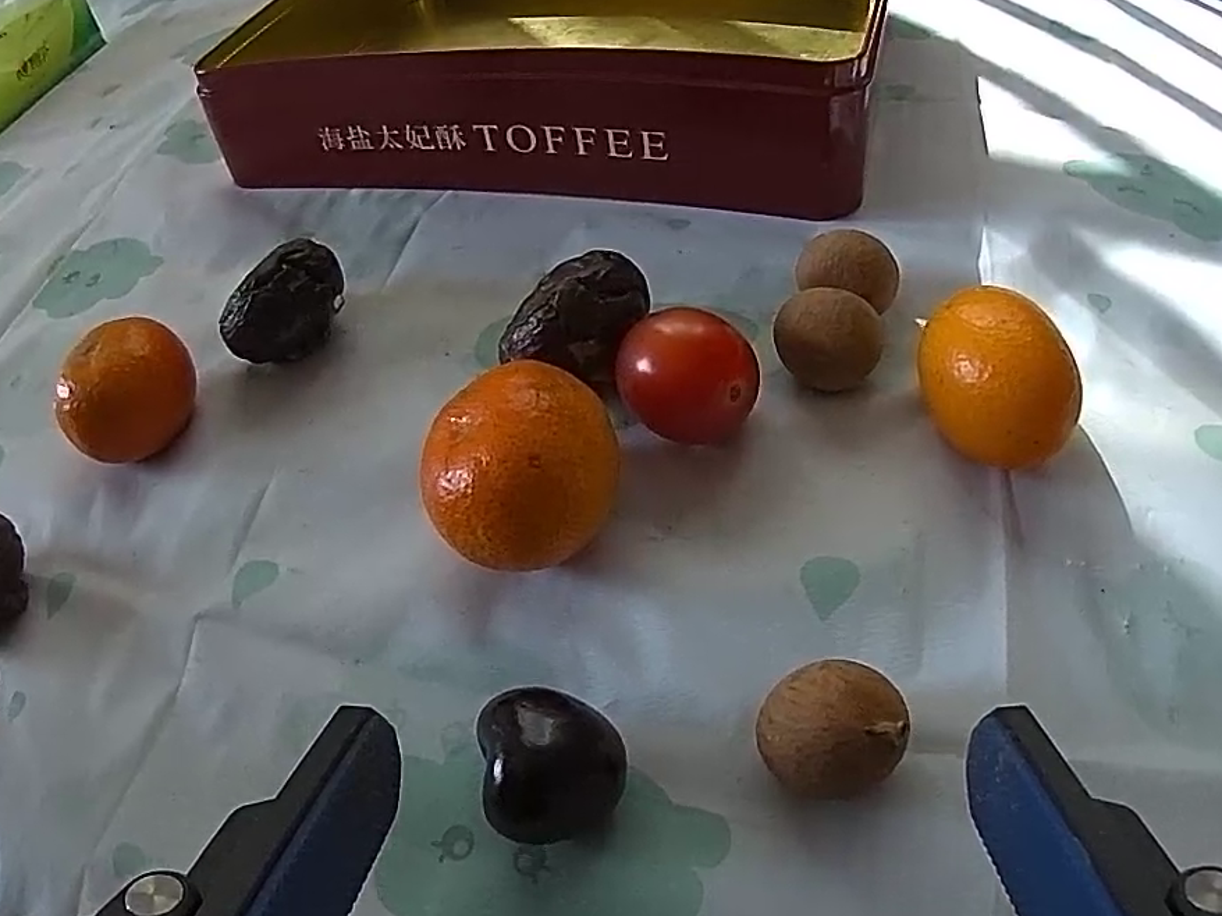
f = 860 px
From this photo, how wide is the large orange at (522, 455)? 3.9 cm
I need the width of the dark glossy round fruit at (553, 783). 2.3 cm
Does the red tomato stretch wider than 2 cm? Yep
Next: the red tomato or the dark glossy round fruit at (553, 783), which is closer to the camera? The dark glossy round fruit
